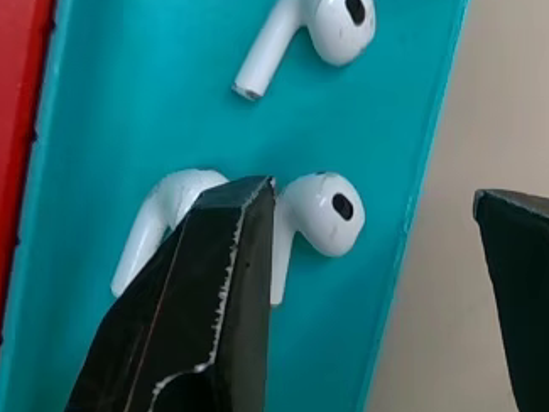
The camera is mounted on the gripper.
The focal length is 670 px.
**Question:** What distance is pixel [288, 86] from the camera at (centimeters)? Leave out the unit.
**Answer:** 13.0

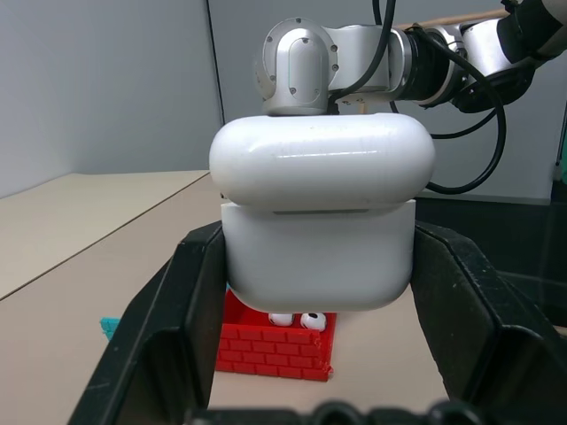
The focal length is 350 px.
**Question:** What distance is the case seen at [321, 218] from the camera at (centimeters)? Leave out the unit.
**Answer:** 8.5

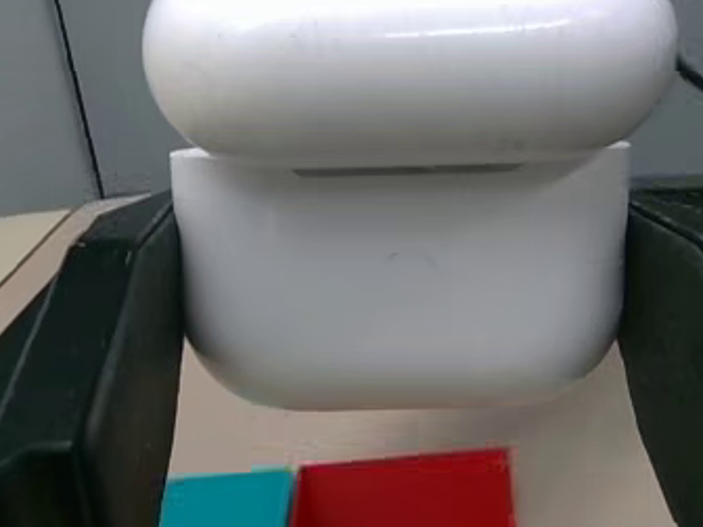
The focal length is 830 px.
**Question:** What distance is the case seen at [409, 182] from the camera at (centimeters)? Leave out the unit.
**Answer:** 8.4

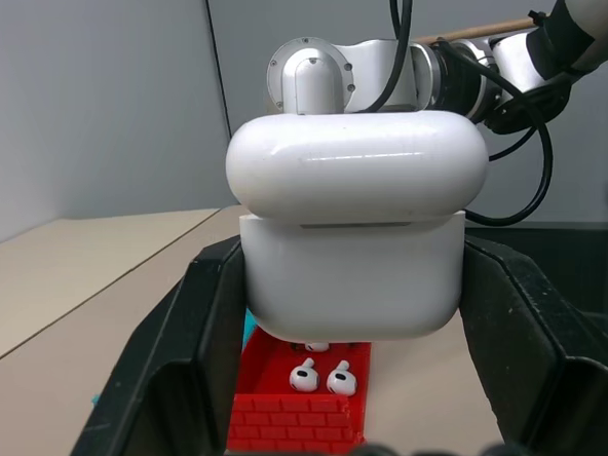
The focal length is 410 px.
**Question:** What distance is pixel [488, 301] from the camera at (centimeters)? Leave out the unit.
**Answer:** 7.7

